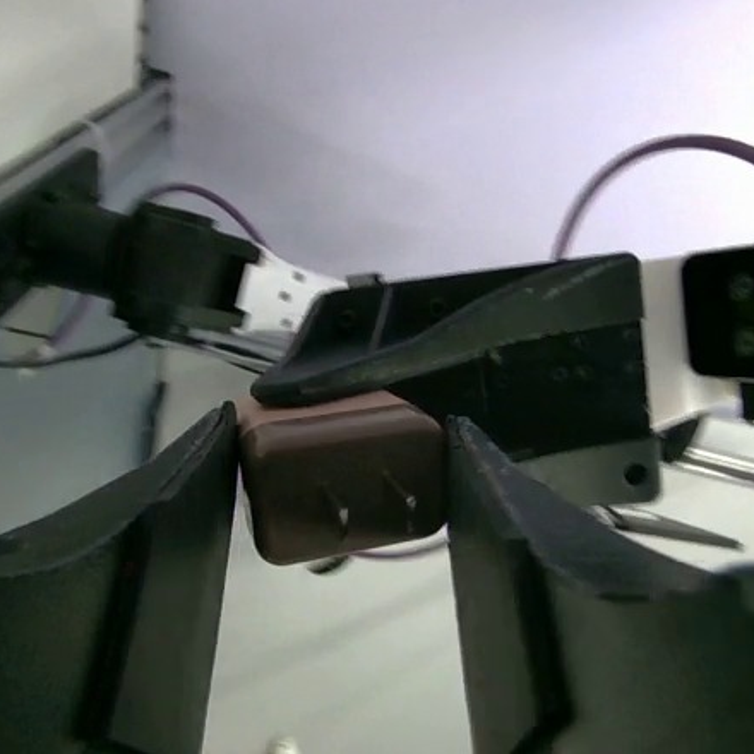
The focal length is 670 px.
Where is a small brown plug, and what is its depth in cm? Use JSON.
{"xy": [343, 478], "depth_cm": 12.7}
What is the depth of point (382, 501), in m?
0.13
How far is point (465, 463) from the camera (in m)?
0.12
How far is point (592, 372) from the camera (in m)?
0.21
